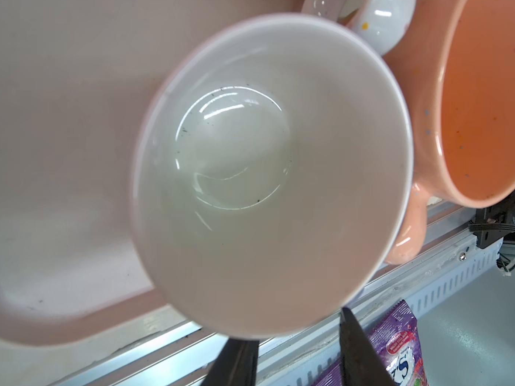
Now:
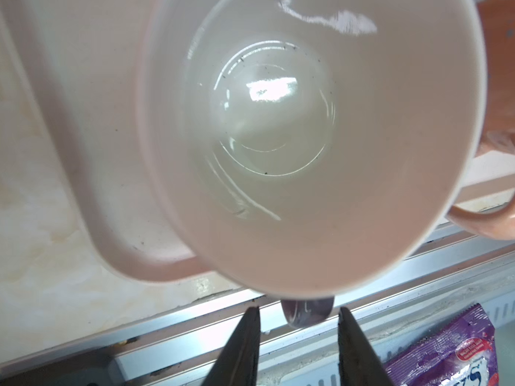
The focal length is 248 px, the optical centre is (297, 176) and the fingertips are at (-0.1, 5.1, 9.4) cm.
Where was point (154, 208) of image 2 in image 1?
[53, 261]
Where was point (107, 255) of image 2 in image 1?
out of view
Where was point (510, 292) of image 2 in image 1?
[428, 285]
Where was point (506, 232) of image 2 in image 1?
[398, 258]
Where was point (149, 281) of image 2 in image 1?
[49, 344]
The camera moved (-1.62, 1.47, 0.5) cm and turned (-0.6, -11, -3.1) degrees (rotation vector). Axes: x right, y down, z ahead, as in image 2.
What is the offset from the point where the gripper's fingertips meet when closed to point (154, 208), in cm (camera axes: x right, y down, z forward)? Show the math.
Match in image 1: (53, 261)
Lens distortion: small, but non-square pixels can throw off triangulation
Depth ≈ 13.4 cm
Right of the camera = (x − centre x) × depth ÷ focal length = (154 − 297) × 13.4 ÷ 248 = -7.7 cm
Down from the camera = (y − centre y) × depth ÷ focal length = (208 − 176) × 13.4 ÷ 248 = 1.7 cm
Offset = (right, down, depth) − fingertips = (-7.7, 1.7, 13.4) − (-0.1, 5.1, 9.4) = (-7.6, -3.4, 4.0) cm
Between the fingers? no
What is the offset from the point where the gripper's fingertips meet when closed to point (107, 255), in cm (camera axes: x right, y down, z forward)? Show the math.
Match in image 1: out of view, so can't triangulate
Depth ≈ 12.9 cm
Right of the camera ≈ -9.9 cm
Down from the camera ≈ 3.9 cm
Offset = (right, down, depth) − fingertips = (-9.9, 3.9, 12.9) − (-0.1, 5.1, 9.4) = (-9.8, -1.2, 3.5) cm
Between the fingers? no
